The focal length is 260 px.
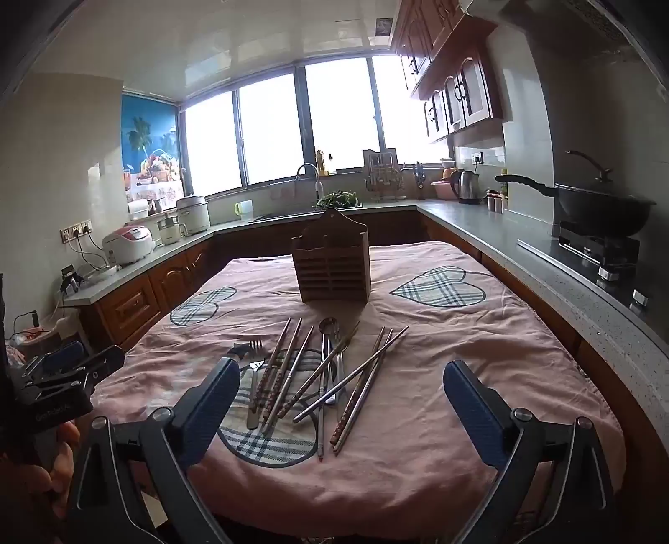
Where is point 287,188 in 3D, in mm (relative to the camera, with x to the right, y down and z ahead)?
(-450, -843, 2060)

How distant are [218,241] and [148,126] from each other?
1.455m

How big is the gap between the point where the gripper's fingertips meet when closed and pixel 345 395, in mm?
189

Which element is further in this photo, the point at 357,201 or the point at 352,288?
the point at 357,201

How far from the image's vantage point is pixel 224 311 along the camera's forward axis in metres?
0.539

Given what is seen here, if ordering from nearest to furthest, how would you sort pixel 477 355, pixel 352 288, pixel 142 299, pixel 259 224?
pixel 477 355 → pixel 352 288 → pixel 142 299 → pixel 259 224

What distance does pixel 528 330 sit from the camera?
32.8 centimetres

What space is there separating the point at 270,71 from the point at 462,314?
8.724 feet

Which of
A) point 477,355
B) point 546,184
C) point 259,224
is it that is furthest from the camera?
point 259,224

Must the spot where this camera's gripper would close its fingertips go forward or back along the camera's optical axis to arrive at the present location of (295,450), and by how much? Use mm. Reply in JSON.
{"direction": "forward", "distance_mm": 95}

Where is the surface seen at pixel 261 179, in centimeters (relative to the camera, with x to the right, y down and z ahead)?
(-76.1, -104.1, 226.4)

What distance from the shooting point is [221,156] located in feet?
7.114

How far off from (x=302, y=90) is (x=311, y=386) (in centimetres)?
252.6

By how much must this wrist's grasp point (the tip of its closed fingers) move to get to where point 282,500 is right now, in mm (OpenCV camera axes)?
(-53, 156, 39)

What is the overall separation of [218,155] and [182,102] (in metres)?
0.871

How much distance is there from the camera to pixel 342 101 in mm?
1917

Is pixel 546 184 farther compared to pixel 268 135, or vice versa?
pixel 268 135

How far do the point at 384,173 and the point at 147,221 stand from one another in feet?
6.203

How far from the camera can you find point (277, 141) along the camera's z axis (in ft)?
6.917

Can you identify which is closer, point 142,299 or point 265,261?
point 265,261

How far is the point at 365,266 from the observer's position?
490 mm

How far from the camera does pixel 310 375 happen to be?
33.6 cm

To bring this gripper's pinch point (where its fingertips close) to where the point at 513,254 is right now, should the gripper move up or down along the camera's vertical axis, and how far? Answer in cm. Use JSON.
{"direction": "up", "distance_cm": 11.7}

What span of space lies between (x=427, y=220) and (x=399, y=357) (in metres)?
1.138

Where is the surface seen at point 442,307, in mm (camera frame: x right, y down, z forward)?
(187, 38, 447)

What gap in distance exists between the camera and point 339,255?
19.32 inches

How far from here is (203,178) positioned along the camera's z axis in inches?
89.12
